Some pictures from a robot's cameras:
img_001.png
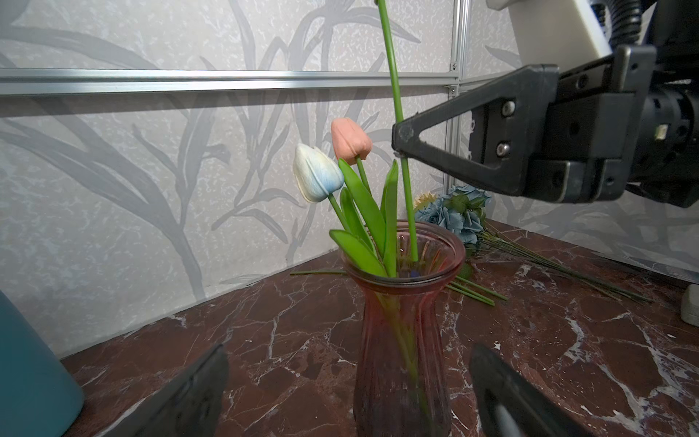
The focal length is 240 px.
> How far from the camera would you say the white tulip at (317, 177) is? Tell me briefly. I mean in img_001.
Its depth is about 18.0 centimeters.
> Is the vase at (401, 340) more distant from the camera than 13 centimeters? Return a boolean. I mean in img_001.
True
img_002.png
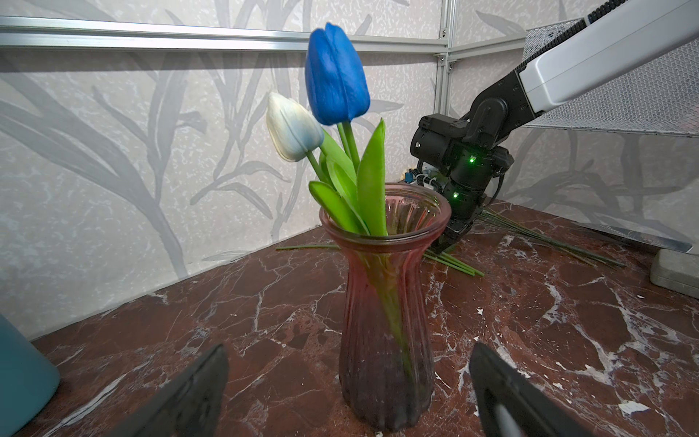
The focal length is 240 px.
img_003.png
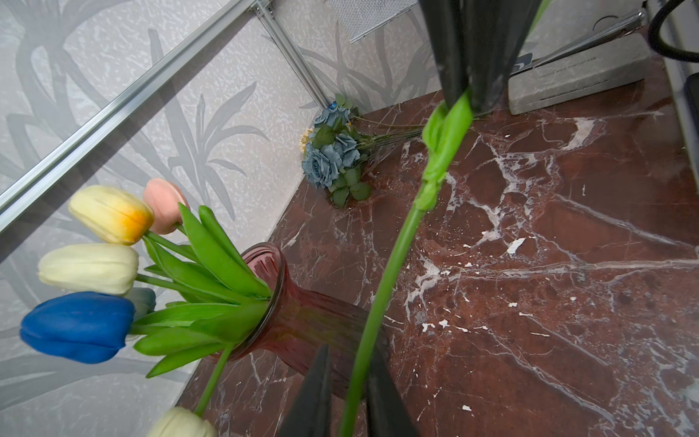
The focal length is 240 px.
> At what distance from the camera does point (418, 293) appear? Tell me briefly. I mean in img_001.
Roughly 16.3 centimeters from the viewpoint.
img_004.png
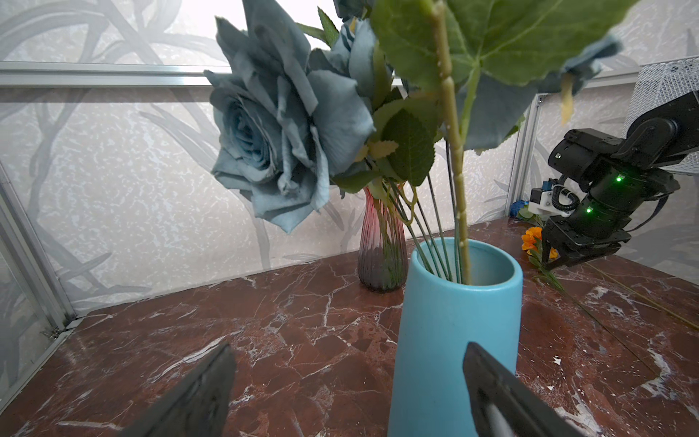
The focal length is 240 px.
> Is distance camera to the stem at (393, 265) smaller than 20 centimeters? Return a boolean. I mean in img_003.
True
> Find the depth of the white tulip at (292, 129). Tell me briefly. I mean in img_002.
The white tulip at (292, 129) sits about 16.4 centimeters away.
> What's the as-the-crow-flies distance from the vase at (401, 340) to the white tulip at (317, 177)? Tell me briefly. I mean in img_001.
Close to 13.7 centimeters.
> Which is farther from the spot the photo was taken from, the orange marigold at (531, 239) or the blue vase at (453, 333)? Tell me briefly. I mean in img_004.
The orange marigold is further.
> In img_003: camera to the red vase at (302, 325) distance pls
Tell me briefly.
22.7 centimeters.
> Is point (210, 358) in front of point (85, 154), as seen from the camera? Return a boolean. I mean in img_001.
True
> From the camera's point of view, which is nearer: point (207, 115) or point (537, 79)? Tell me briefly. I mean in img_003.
Pretty sure it's point (537, 79).
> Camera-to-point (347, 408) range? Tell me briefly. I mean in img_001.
Roughly 29.9 centimeters.
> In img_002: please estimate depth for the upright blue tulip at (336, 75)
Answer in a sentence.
The camera is 10.7 centimeters from the upright blue tulip at (336, 75).
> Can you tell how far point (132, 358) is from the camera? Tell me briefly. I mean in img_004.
Depth: 37.1 centimeters.
